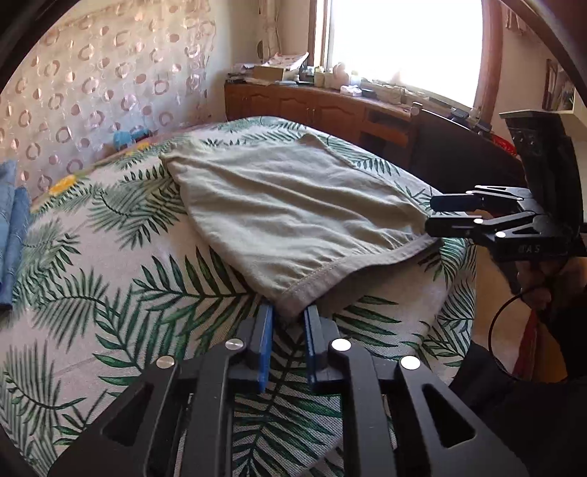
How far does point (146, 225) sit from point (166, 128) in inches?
75.84

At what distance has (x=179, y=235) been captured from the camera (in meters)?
0.18

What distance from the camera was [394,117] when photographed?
100.9 centimetres

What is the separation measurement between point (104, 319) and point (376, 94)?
5.721ft

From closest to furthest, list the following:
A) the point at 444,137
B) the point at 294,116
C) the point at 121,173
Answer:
the point at 121,173 < the point at 444,137 < the point at 294,116

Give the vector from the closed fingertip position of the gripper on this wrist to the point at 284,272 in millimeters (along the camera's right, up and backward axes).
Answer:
(-2, 21, -1)

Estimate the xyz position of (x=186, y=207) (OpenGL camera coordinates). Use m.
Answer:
(-0.091, 0.036, -0.187)

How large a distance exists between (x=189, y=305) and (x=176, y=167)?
0.17m

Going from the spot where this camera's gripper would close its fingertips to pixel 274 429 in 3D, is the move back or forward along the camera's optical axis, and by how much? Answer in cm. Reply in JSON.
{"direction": "back", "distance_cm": 4.3}

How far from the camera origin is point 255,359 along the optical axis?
0.07m

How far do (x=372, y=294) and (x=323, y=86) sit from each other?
1.80 meters

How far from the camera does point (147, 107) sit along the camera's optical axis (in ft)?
4.40

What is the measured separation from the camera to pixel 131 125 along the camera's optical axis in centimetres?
133.1

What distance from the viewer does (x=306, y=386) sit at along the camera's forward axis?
4.14 inches

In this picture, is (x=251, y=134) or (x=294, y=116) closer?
(x=251, y=134)

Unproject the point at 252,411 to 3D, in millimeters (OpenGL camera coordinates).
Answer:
(-18, -83, -94)

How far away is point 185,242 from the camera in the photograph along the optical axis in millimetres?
171

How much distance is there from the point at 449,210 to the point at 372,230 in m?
0.10

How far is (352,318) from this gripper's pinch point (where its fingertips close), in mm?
42

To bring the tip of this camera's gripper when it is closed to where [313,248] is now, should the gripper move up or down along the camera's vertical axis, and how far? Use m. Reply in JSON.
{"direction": "up", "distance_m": 0.034}

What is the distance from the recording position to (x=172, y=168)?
22.8 cm

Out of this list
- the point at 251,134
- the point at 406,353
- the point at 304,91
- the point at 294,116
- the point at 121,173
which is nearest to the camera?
the point at 406,353

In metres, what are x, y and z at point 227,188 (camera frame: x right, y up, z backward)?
(-0.055, 0.054, -0.199)

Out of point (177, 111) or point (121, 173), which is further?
point (177, 111)

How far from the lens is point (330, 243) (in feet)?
0.51

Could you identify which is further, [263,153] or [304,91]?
[304,91]

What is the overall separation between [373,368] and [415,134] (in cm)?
76.6
